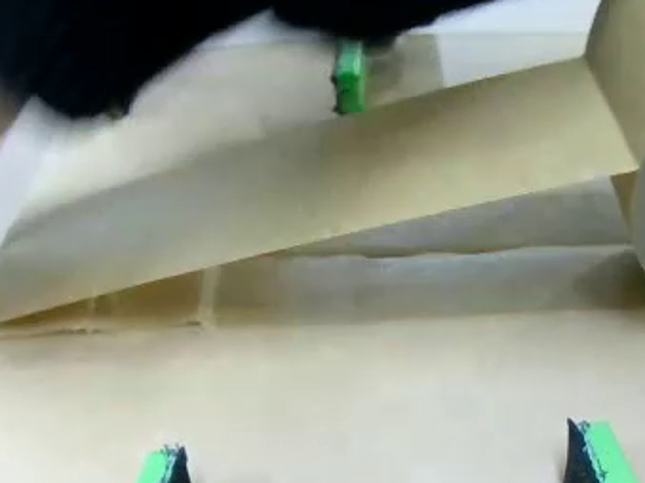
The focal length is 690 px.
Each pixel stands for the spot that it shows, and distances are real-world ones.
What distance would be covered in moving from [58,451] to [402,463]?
3.28 inches

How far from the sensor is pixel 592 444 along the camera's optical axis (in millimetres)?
123

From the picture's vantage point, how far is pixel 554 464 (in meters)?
0.14

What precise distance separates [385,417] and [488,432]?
0.02 m

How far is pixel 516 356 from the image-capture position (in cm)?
16.1

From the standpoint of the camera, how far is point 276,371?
16.6 cm

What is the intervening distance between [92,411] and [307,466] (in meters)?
0.06

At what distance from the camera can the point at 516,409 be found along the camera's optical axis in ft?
0.50

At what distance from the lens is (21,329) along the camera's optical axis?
188 millimetres

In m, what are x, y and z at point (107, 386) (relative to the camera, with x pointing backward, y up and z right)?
(-0.168, -0.036, -0.055)

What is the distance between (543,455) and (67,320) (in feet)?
0.43

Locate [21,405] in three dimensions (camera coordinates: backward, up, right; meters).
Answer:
(-0.167, -0.042, -0.079)

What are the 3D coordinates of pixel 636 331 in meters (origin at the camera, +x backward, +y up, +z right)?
(-0.162, -0.022, 0.080)

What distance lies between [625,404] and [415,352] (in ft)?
0.17

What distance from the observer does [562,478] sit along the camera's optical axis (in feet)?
0.45

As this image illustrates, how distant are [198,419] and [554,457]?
0.08 meters

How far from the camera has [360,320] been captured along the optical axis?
175mm

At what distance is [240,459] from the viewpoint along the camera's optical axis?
0.493ft
